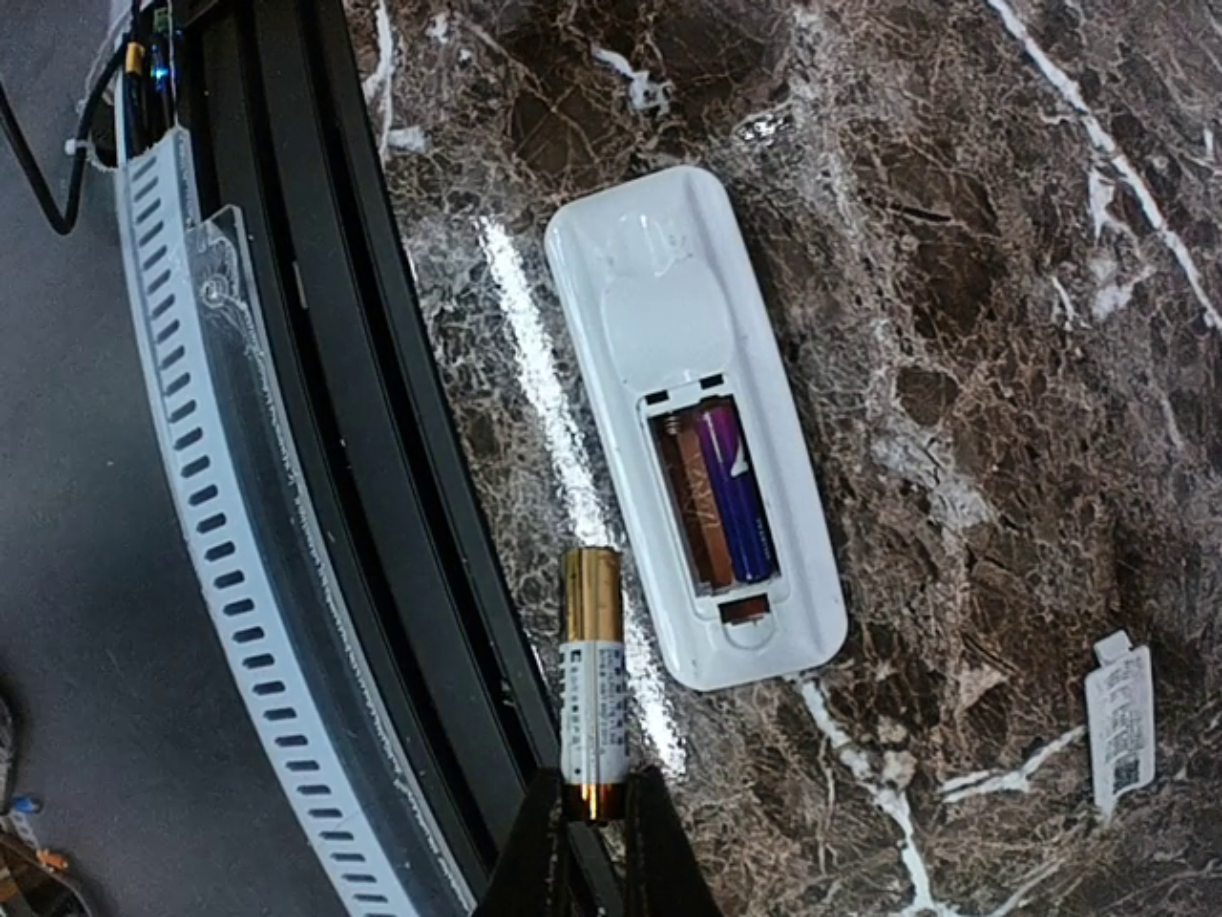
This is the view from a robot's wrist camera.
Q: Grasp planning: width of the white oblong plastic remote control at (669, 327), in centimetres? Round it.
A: roughly 5 cm
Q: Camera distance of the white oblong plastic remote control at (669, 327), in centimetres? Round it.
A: roughly 15 cm
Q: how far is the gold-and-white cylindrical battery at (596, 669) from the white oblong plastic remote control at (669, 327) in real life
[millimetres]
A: roughly 87 mm
